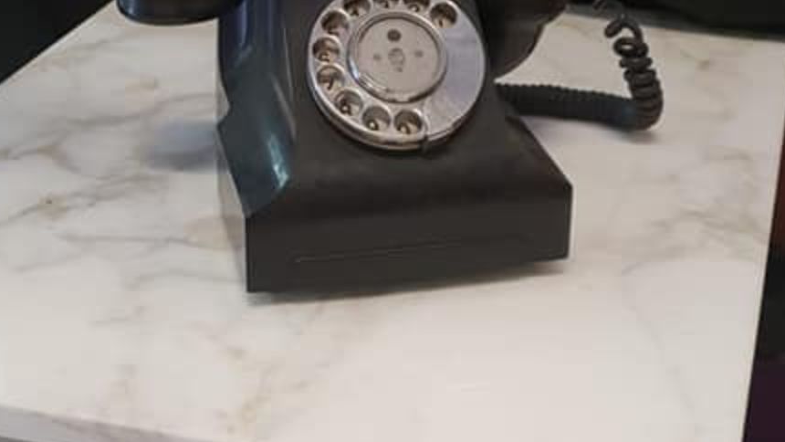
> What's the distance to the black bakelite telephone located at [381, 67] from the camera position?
0.877 meters
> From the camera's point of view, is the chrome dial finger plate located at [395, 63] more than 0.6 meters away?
yep
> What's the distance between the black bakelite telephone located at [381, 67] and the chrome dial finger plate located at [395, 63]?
0.006 meters
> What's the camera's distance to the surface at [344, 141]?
0.869 meters
